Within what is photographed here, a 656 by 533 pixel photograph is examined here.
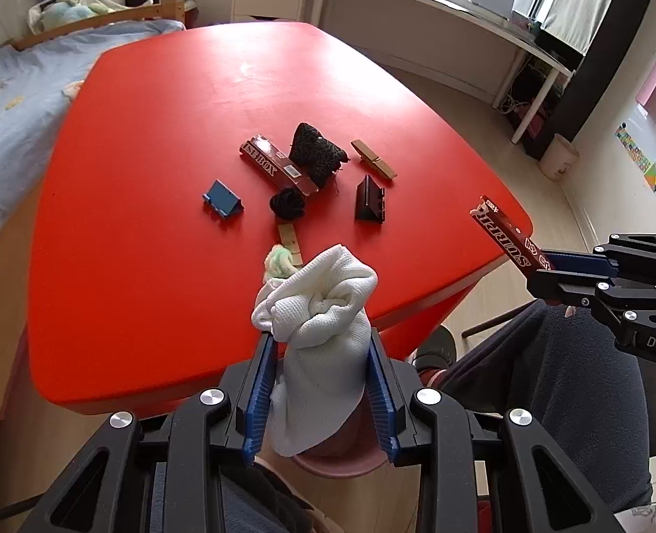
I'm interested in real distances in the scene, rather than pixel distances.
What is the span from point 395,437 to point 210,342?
5.72 inches

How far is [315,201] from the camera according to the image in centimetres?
26.2

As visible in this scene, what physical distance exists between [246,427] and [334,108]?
14.93 inches

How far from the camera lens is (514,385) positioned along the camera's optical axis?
0.973ft

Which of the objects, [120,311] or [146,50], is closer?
[120,311]

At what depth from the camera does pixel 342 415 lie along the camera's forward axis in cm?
10.0

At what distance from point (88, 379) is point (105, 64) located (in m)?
0.59

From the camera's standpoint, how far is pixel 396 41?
1585 mm

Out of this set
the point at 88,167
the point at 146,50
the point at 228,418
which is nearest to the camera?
the point at 228,418

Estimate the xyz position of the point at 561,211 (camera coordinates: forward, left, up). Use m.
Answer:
(1.255, -1.214, 0.278)

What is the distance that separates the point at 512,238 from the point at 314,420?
0.14 m

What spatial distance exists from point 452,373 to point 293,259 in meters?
0.37

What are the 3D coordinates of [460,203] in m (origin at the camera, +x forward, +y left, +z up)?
(0.301, -0.140, 0.066)

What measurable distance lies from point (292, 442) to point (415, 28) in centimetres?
216.9

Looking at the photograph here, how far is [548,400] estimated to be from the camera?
0.759 ft

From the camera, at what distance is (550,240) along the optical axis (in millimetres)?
1106

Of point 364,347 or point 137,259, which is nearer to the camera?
point 364,347

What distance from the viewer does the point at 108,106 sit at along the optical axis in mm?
304

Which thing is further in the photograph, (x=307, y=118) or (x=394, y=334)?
(x=394, y=334)

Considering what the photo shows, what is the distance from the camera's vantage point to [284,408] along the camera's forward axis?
0.317ft

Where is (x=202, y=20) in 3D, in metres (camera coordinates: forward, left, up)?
(1.516, 0.864, 1.713)

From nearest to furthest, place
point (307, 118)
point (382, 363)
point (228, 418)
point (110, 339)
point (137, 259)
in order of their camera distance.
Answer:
point (228, 418)
point (382, 363)
point (110, 339)
point (137, 259)
point (307, 118)

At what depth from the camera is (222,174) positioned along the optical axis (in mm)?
262
